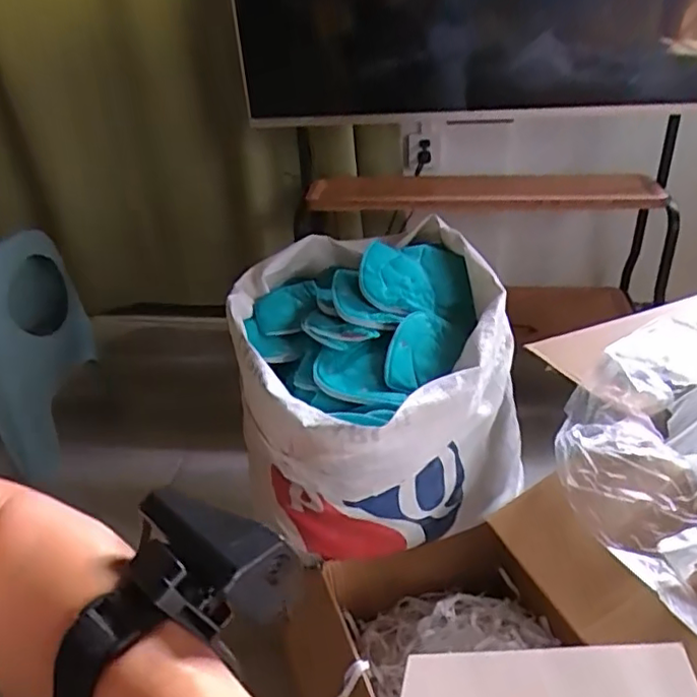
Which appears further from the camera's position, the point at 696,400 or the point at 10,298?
the point at 10,298

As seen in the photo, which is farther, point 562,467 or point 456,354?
point 456,354

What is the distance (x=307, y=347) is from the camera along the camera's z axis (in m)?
0.81

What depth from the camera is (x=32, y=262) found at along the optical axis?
128.8cm

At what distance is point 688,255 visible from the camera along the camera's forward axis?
5.055 feet

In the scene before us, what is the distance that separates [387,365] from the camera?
0.74 meters

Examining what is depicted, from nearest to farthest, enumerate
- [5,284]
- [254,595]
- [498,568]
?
[254,595] → [498,568] → [5,284]

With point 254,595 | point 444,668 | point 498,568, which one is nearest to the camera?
point 254,595

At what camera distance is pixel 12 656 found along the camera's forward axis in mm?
250

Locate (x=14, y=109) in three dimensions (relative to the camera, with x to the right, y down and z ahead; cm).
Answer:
(-70.1, -50.3, 130.8)

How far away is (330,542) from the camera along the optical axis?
30.62 inches

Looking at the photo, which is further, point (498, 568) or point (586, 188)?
point (586, 188)

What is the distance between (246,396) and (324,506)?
15.7 cm

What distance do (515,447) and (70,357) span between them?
962 mm

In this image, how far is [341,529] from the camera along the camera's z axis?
748mm

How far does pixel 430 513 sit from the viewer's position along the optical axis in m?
0.73

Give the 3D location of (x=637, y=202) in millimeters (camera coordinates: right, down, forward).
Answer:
(666, -336, 1433)

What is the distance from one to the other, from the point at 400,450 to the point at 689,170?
1.24 metres

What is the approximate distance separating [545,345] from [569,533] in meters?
0.32

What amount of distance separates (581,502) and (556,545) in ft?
0.17

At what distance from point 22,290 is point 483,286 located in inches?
38.10

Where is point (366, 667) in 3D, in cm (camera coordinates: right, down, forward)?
(2.0, 35.5, 69.4)

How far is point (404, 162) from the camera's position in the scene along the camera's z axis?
170.1cm
